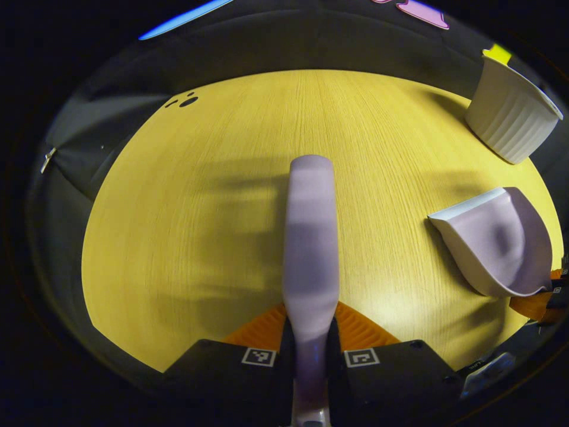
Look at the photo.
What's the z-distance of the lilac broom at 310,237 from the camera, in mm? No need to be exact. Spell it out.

One hundred twelve millimetres.

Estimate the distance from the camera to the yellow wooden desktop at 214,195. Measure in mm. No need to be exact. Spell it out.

Two hundred fourteen millimetres.

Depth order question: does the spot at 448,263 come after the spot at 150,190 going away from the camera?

No.

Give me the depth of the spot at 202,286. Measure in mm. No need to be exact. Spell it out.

One hundred sixty-eight millimetres.

